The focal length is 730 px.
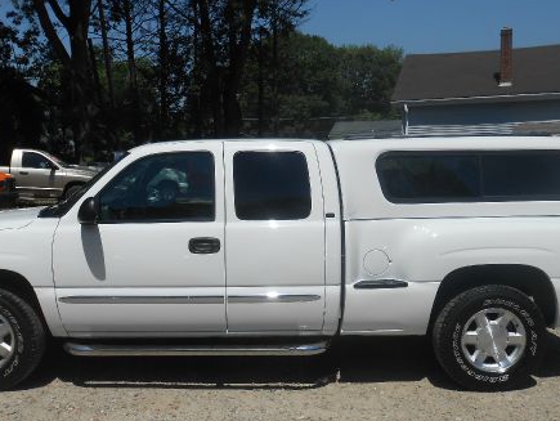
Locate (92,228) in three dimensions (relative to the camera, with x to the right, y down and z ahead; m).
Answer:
(-1.32, 0.13, 5.12)

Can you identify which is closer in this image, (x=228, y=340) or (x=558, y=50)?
(x=228, y=340)

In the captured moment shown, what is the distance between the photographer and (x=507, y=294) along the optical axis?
16.9ft

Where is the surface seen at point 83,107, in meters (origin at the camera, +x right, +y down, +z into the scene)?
(-6.62, -3.46, 24.52)

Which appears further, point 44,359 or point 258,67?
point 258,67

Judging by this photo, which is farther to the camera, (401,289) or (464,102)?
(464,102)

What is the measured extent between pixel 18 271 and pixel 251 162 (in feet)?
5.99

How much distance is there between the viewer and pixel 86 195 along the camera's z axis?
519 cm

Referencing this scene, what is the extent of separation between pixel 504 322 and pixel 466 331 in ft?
0.92

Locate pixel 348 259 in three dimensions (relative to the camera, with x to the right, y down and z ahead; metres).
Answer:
(0.48, 0.34, 5.11)

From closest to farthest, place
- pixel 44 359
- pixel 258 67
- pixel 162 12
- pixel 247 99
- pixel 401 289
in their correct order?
pixel 401 289 < pixel 44 359 < pixel 162 12 < pixel 258 67 < pixel 247 99

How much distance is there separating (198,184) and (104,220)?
71 centimetres

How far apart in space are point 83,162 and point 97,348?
20.4 m

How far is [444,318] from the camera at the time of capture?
17.0ft

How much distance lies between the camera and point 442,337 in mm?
5170

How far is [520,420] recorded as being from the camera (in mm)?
4760

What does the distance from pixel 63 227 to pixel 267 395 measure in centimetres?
188

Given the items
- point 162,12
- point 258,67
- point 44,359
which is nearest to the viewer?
point 44,359

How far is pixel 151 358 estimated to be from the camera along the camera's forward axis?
6003 millimetres

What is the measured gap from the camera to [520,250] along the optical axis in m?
5.13

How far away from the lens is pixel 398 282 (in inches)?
201

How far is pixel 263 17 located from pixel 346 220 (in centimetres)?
2397

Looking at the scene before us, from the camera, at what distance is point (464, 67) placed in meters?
33.4
